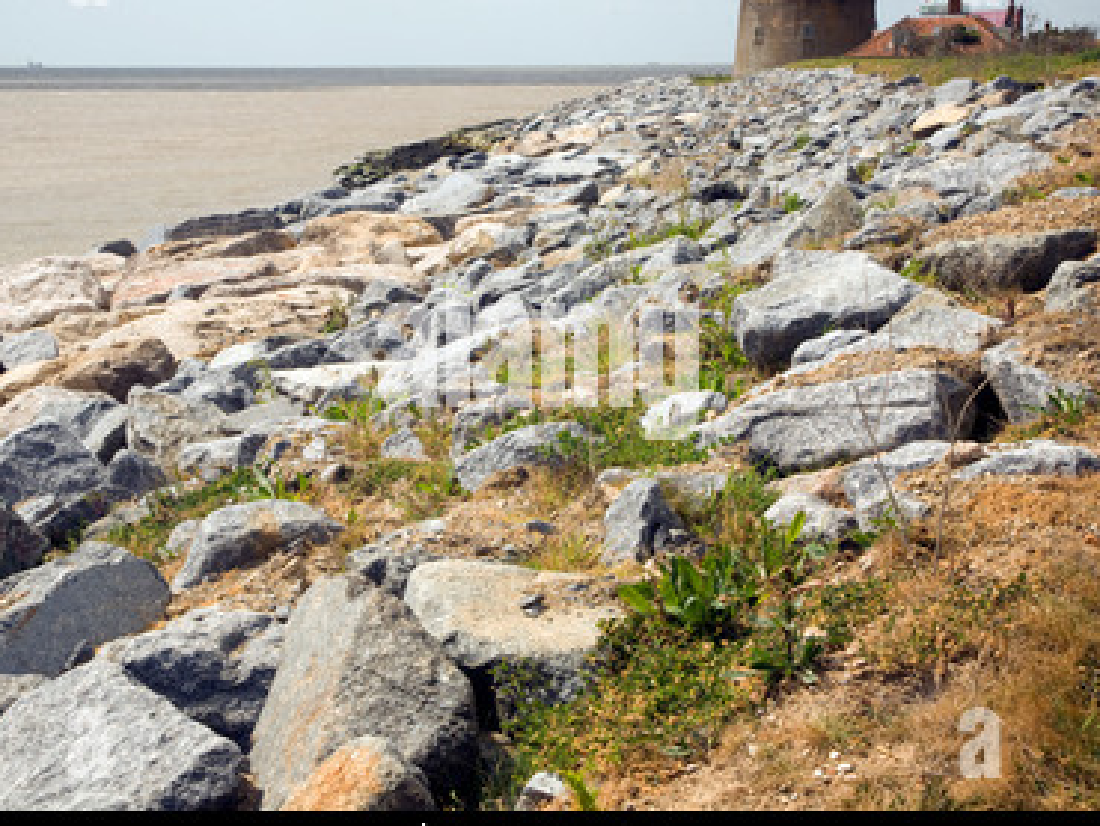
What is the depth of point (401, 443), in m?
6.035
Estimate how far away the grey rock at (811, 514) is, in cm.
401.6
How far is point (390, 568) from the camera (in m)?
4.465
